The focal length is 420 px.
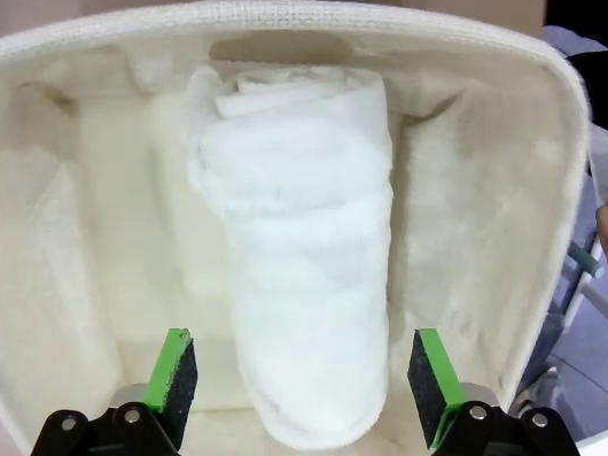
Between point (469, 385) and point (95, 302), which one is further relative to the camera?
point (95, 302)

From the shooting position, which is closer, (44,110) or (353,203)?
(353,203)

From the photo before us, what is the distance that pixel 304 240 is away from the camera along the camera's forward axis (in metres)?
0.148

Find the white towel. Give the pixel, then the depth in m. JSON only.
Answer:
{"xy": [303, 247], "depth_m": 0.149}

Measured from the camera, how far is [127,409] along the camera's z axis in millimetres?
97

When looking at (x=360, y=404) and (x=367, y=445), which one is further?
(x=367, y=445)

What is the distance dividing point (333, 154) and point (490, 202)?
0.091m

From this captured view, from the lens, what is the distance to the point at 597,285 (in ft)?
4.784

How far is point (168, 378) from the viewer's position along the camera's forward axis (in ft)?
0.380

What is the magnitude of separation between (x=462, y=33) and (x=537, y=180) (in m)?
0.078

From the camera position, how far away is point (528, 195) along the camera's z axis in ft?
0.491

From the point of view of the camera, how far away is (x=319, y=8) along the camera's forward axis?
0.277 feet

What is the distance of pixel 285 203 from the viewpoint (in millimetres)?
140

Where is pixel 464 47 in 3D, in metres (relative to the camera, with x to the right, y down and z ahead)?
(0.044, -0.050, 0.101)

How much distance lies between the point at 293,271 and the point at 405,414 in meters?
0.174

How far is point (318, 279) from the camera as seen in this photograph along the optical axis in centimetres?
15.7

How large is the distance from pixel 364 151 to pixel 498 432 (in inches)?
3.87

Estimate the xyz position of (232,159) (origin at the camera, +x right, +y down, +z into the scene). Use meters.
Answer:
(-0.024, -0.023, 0.134)
